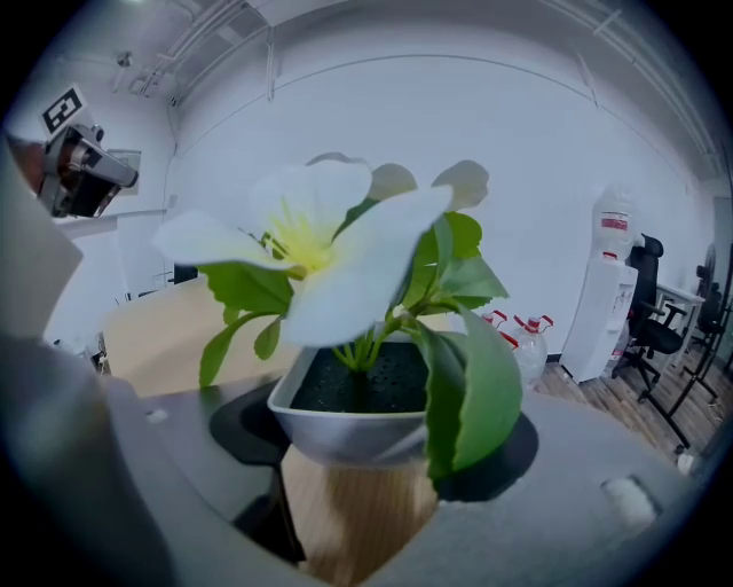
- The spot at pixel (504, 280) or the spot at pixel (234, 211): which one is farther away from the camera?
- the spot at pixel (234, 211)
- Please estimate how far the spot at pixel (527, 266) lies from the spot at pixel (494, 182). Answer in millimetres.
- 515 mm
- Of the two, the spot at pixel (270, 155) and the spot at pixel (527, 266), which is closest to the camera?
- the spot at pixel (527, 266)
- Which has more distance from the camera: the spot at pixel (275, 148) or the spot at pixel (494, 182)?
- the spot at pixel (275, 148)
- At what distance from the camera does the spot at pixel (362, 140) appear, in millimetres?
- 808 mm
